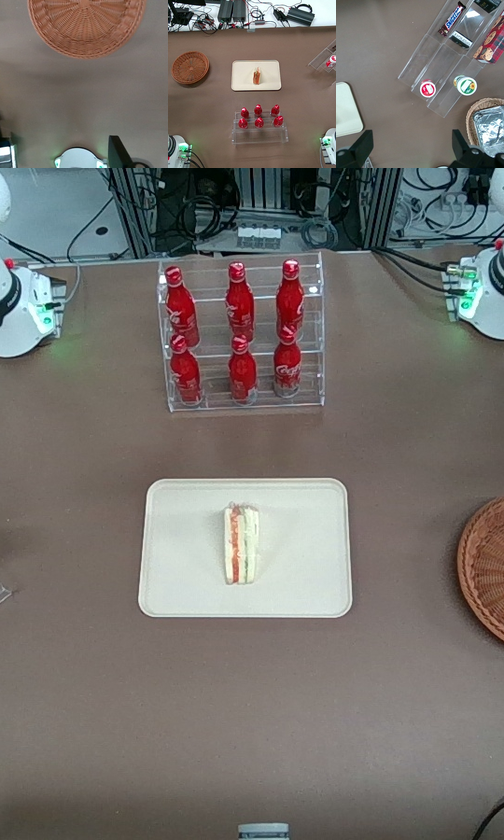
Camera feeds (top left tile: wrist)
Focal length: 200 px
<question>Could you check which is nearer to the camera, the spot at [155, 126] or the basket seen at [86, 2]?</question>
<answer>It's the basket seen at [86, 2].</answer>
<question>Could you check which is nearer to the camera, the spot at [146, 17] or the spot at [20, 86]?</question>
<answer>It's the spot at [146, 17].</answer>
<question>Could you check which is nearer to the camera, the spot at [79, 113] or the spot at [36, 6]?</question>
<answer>It's the spot at [36, 6].</answer>
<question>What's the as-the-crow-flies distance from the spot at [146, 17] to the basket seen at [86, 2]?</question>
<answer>About 167 millimeters apart.</answer>
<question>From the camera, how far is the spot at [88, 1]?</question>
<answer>The depth is 518 millimeters.</answer>
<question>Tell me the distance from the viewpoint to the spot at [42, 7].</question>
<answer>I'd say 519 millimeters.</answer>
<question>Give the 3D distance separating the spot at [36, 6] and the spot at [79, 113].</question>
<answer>I get 377 millimeters.</answer>
